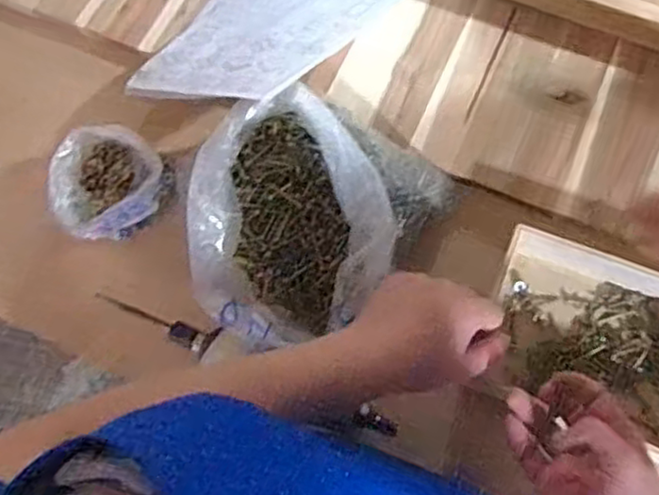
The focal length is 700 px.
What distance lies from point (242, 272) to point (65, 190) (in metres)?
0.183

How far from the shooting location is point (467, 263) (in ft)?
2.026

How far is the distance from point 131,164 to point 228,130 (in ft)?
0.549

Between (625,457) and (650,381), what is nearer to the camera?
(625,457)

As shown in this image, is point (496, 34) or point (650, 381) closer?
point (650, 381)

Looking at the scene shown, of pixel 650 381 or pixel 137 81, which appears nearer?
pixel 650 381

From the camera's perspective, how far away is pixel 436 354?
0.490 m

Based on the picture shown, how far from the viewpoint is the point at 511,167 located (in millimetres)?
640

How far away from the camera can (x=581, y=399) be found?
480mm

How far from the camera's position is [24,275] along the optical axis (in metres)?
0.716

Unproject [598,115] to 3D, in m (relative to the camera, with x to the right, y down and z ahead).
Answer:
(0.258, -0.127, 0.638)

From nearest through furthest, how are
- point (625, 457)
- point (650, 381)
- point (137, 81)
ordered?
point (625, 457)
point (650, 381)
point (137, 81)

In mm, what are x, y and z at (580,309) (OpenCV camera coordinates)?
(221, 52, 605)

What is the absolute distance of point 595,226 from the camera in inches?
24.12

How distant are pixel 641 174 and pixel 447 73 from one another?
20.8 cm

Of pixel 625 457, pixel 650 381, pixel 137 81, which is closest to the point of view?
pixel 625 457

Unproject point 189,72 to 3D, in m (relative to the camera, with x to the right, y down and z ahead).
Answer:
(-0.126, -0.162, 0.636)

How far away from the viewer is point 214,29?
27.40 inches

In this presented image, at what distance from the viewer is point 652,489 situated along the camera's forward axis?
428 millimetres

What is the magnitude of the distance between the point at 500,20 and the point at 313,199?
274 mm

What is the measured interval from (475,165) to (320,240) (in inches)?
6.47

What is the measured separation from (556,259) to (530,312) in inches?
2.12

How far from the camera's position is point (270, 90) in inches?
21.98
